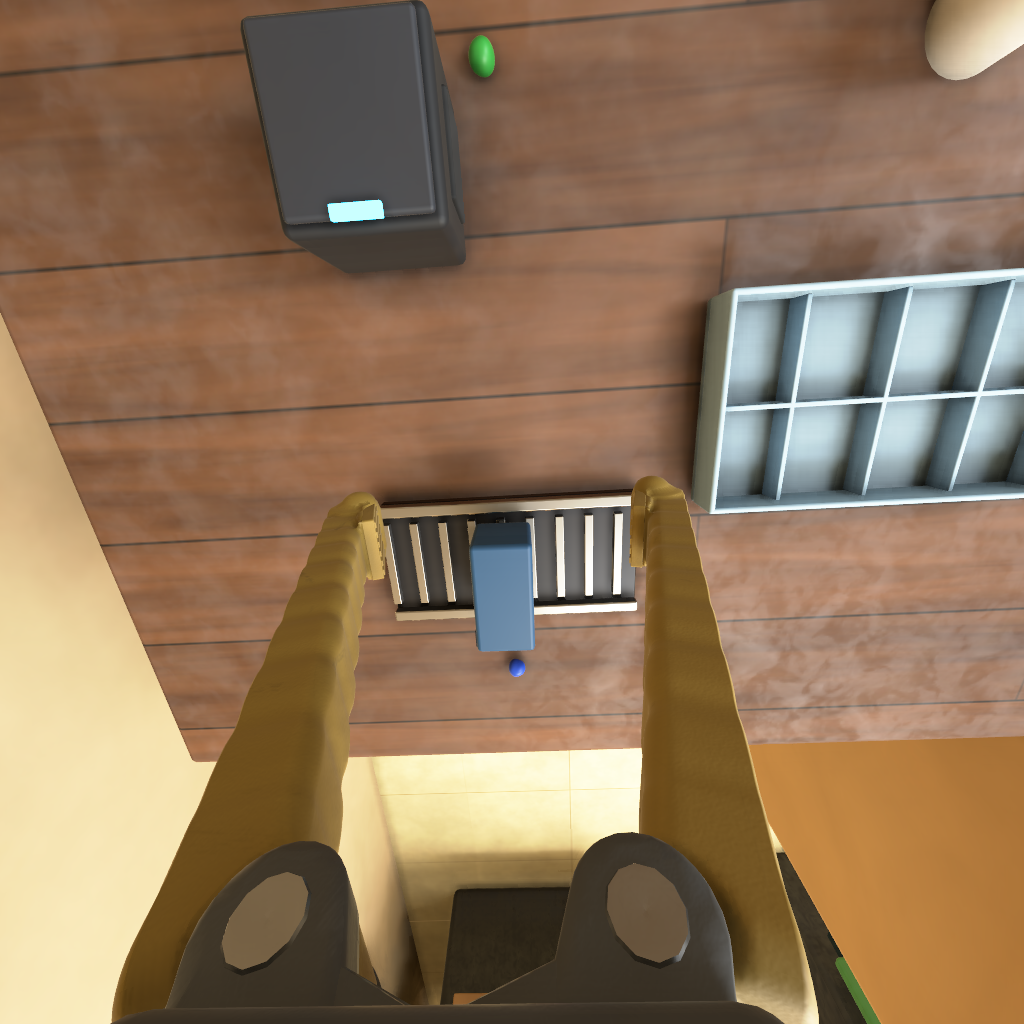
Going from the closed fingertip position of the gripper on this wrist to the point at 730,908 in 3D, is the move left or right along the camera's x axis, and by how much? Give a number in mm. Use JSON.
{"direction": "right", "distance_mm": 31}

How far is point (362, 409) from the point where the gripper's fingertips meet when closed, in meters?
0.20

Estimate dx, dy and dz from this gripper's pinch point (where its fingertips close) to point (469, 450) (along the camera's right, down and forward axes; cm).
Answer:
(-3.5, -5.9, 13.0)

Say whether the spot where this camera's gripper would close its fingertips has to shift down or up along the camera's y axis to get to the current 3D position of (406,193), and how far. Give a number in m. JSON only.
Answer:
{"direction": "up", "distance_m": 0.179}

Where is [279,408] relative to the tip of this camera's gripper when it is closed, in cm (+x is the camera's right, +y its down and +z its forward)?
(-20.3, -9.5, 12.0)

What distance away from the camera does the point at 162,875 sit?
71.5 centimetres

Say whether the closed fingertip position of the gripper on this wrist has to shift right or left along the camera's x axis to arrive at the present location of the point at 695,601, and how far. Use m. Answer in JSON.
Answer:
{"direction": "right", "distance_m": 0.056}

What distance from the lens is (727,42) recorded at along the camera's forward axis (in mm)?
271

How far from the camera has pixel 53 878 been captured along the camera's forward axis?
1.825 feet

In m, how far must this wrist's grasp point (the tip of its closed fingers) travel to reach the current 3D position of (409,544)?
0.18

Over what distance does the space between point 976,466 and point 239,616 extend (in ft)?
2.37

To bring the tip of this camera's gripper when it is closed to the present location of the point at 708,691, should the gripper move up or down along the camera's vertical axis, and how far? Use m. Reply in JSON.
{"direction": "down", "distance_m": 0.035}

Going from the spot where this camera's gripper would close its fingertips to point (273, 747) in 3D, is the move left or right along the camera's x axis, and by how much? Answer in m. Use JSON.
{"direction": "left", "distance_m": 0.042}

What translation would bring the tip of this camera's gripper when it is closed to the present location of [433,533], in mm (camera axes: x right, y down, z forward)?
(-71, 18, 145)

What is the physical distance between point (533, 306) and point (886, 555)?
0.41m

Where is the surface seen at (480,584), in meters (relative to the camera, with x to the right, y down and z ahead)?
(-0.025, 0.058, 0.321)

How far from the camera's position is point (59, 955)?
0.56 metres

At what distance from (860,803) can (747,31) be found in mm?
1263

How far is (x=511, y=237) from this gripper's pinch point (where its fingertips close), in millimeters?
229

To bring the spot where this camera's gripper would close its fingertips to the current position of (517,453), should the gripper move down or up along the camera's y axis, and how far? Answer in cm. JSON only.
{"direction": "up", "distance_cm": 5.6}
